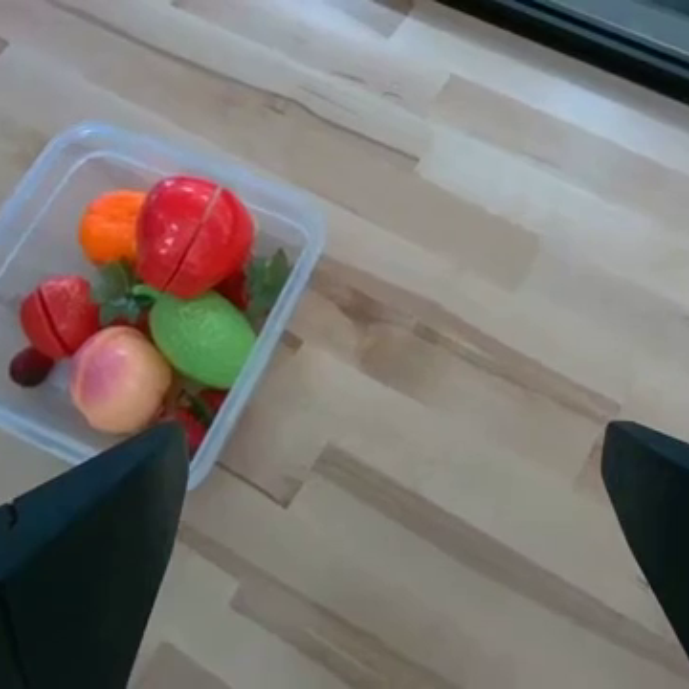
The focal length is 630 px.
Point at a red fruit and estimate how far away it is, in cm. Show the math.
Location: (194, 222)
Edges: (174, 295), (212, 182)
Span in the image = sqrt((212 - 174)^2 + (295 - 182)^2) = 119 px
Physical span ≈ 6.0 cm
Depth = focal length * physical span / span in the image = 630 * 6.0 / 119 = 31.8 cm
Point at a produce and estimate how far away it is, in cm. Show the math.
Location: (121, 376)
Edges: (82, 413), (155, 348)
Span in the image = sqrt((155 - 82)^2 + (413 - 348)^2) = 98 px
Physical span ≈ 4.9 cm
Depth = focal length * physical span / span in the image = 630 * 4.9 / 98 = 31.5 cm
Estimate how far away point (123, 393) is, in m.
0.32
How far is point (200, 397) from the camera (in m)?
0.34
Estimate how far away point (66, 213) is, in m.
0.41
